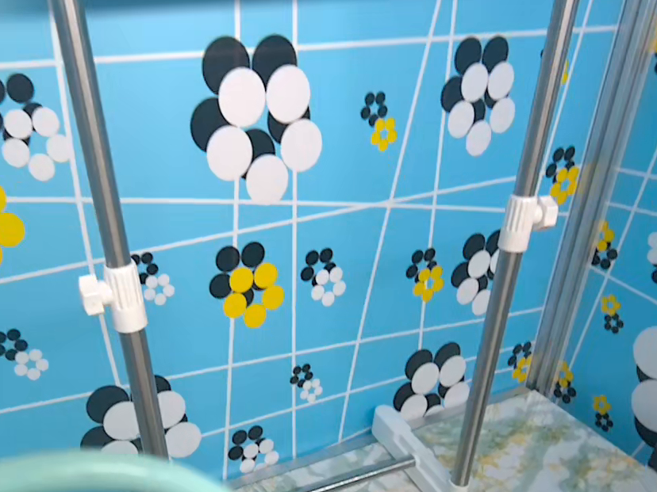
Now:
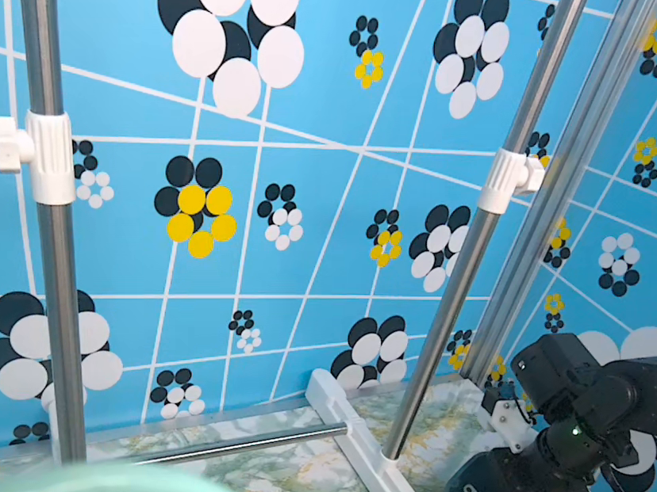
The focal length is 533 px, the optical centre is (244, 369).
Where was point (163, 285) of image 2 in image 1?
[226, 357]
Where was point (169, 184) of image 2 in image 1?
[220, 271]
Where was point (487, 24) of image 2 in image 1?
[490, 68]
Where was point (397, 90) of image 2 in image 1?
[414, 145]
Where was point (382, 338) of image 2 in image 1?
[439, 365]
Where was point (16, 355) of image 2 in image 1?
[110, 438]
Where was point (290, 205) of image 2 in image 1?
[330, 265]
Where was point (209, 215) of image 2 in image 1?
[258, 289]
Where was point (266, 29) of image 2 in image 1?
[284, 126]
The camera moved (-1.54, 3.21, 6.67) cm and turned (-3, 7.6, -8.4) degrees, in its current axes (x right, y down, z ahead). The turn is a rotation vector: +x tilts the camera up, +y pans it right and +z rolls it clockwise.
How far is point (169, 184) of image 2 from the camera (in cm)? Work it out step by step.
In image 1: (220, 271)
Lens distortion: small, but non-square pixels can throw off triangulation
Depth by eye ≈ 59.5 cm
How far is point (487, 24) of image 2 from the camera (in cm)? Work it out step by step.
In image 1: (490, 68)
Lens distortion: small, but non-square pixels can throw off triangulation
Depth by eye ≈ 64.5 cm
